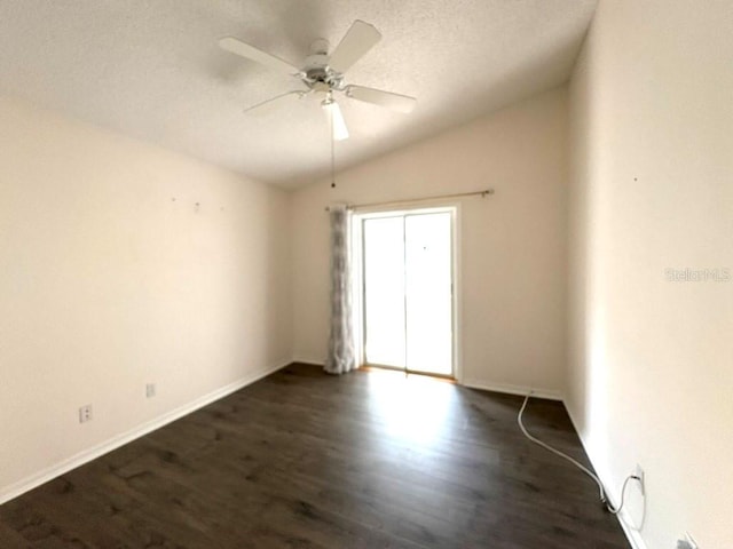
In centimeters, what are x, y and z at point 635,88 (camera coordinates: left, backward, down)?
(-131, -152, -91)

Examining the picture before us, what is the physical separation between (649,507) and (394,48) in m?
2.79

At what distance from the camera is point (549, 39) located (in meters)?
2.23

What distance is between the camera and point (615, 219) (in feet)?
5.84

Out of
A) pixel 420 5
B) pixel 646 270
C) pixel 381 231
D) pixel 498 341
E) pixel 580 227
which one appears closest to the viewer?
pixel 646 270

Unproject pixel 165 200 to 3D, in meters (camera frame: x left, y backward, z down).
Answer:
(1.81, -2.81, -0.66)

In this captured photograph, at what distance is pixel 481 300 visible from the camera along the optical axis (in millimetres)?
3416

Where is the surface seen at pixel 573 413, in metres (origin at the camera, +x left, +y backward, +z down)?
(-1.78, -2.69, 1.20)

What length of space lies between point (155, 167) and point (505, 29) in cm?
291

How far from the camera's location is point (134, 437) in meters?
2.54

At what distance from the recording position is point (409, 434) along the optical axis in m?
2.57

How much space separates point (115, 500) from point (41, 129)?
239 centimetres

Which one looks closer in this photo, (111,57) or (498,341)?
(111,57)

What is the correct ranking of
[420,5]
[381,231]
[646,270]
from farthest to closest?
1. [381,231]
2. [420,5]
3. [646,270]

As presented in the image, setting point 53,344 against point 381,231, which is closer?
point 53,344

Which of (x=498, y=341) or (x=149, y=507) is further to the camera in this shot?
(x=498, y=341)

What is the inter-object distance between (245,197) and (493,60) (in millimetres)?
2811

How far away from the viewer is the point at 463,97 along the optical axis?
9.28 ft

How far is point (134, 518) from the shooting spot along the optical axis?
5.68 ft

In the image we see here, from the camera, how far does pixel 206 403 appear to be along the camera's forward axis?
125 inches

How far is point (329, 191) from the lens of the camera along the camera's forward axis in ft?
13.7

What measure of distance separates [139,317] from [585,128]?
3856 mm

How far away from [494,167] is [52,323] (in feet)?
12.9
